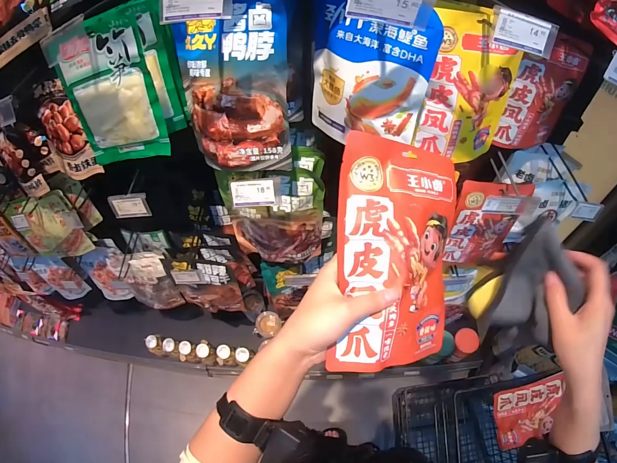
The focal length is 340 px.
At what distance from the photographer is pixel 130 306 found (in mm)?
1381

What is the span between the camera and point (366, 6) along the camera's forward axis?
0.264 metres

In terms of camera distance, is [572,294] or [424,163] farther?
[424,163]

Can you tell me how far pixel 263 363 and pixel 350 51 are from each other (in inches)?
14.82

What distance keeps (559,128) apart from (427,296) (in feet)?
2.565

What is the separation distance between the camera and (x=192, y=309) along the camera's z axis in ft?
4.530

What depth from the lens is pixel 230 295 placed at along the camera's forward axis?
921 millimetres

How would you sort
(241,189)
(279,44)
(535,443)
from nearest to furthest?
(535,443) → (279,44) → (241,189)

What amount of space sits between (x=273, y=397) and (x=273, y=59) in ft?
1.249

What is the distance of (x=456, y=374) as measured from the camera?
1.321 meters

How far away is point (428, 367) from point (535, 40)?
1.289m

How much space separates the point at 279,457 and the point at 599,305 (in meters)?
0.344

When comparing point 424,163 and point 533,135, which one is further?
point 533,135

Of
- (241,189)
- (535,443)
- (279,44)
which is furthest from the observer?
(241,189)

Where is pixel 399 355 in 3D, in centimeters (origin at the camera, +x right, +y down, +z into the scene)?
(9.7, 13.9, 34.7)

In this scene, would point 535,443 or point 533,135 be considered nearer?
point 535,443

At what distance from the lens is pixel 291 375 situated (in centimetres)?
30.8

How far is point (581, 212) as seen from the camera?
1.545ft

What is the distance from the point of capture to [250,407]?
0.301m

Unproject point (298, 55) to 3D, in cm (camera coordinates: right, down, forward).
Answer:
(-3.0, -28.1, 49.1)

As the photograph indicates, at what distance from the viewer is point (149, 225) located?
1.142 m

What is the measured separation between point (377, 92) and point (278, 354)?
32.9 cm

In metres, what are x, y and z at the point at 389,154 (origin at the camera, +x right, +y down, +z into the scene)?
(0.080, -0.079, 0.331)
